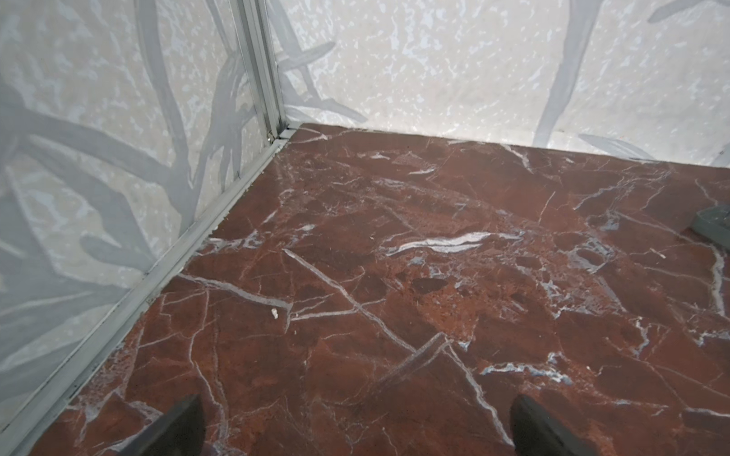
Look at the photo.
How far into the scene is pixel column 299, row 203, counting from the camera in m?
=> Around 0.320 m.
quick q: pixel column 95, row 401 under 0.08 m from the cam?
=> No.
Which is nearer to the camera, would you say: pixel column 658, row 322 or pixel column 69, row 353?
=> Pixel column 658, row 322 sits closer.
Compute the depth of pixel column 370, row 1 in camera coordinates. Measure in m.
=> Around 0.381 m.
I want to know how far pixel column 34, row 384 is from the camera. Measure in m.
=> 0.232 m from the camera.
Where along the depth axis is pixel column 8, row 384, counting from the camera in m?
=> Looks like 0.217 m.
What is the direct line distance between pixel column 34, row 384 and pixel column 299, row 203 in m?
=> The distance is about 0.254 m.
